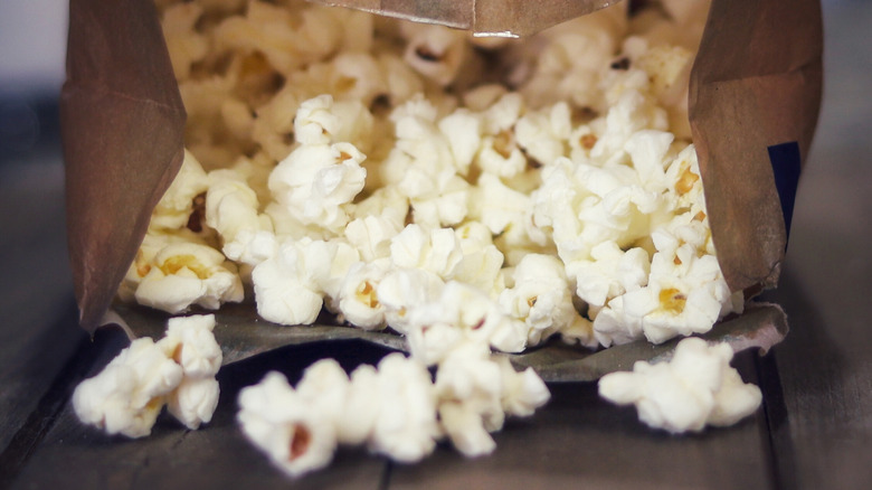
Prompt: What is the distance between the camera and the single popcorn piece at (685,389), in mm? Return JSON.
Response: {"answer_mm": 247}

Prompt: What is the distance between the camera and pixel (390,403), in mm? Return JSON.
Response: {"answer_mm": 237}

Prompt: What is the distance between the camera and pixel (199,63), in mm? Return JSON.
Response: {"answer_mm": 318}

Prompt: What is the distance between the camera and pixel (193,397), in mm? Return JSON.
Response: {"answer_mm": 254}

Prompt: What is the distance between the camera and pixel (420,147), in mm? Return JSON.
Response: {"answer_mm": 306}

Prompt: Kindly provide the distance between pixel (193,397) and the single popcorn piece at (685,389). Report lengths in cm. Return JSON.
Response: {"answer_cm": 9.3}

